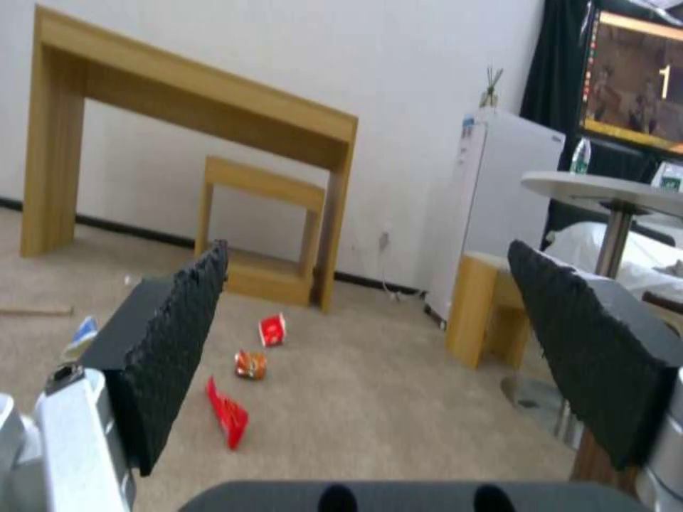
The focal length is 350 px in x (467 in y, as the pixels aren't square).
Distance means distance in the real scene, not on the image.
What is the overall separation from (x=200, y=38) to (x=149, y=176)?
0.677 metres

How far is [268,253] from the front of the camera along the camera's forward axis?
2.230m

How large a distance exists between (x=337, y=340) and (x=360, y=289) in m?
0.852

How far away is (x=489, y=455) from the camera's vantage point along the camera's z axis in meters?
1.049

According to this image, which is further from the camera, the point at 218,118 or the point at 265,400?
the point at 218,118

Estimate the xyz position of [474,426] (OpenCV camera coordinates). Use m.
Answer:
(0.457, 0.441, 1.172)

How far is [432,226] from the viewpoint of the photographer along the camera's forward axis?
2.492m

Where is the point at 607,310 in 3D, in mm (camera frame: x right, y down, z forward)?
(68, 10, 86)

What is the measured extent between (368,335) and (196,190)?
1.263 m

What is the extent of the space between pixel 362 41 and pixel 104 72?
1.421m

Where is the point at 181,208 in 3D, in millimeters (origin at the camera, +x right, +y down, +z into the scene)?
(-985, -217, 2089)

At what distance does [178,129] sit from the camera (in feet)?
6.686

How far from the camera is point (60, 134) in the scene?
150.4 centimetres

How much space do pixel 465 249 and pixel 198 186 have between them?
5.309 ft

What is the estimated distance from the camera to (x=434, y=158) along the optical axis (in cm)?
241.1

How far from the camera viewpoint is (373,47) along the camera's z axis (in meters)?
2.189

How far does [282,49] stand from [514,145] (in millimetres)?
1411

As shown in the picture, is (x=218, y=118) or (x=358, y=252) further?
(x=358, y=252)

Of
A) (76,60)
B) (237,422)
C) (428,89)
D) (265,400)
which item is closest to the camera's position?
(237,422)

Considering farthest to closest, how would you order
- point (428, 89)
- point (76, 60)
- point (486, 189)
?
point (428, 89), point (486, 189), point (76, 60)

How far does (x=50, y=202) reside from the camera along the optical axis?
150.1 cm

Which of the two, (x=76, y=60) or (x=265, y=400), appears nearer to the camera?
(x=265, y=400)

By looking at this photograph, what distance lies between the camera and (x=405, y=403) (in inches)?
46.79
